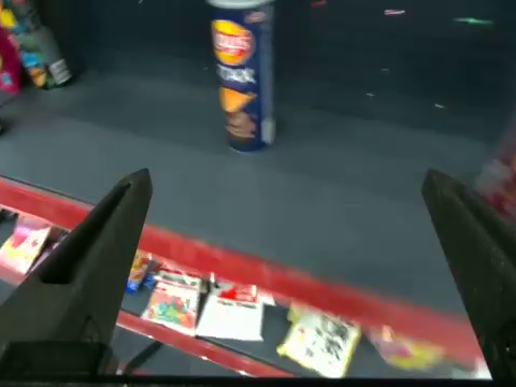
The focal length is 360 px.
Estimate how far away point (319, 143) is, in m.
0.520
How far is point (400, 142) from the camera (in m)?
0.517
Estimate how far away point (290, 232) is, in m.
0.409
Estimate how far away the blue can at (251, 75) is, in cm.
42.5
